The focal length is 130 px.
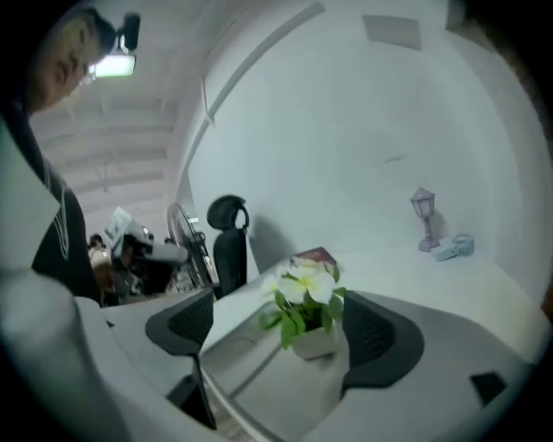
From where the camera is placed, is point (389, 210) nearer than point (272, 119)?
Yes

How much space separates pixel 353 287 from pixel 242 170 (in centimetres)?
88.0

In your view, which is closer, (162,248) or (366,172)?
(162,248)

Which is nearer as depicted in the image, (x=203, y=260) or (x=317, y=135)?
(x=317, y=135)

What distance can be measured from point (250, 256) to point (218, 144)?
3.284 ft

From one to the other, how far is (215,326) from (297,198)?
592mm

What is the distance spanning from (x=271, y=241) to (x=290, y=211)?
9.80 inches

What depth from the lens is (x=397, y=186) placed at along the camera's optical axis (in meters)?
0.345

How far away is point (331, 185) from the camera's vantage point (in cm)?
50.6

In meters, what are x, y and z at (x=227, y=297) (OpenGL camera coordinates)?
(-0.189, -0.290, -0.446)

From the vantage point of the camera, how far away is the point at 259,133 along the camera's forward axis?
681 millimetres

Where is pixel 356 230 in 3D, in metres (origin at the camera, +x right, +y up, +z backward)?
(0.318, -0.035, -0.474)

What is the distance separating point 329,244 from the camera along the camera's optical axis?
56.4 centimetres

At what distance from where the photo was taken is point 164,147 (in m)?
2.351

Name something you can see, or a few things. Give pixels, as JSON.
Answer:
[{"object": "potted flower", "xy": [310, 332]}]

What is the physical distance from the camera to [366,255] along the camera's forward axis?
0.417 meters

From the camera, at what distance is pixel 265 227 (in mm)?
815

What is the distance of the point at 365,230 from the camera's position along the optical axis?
17.66 inches
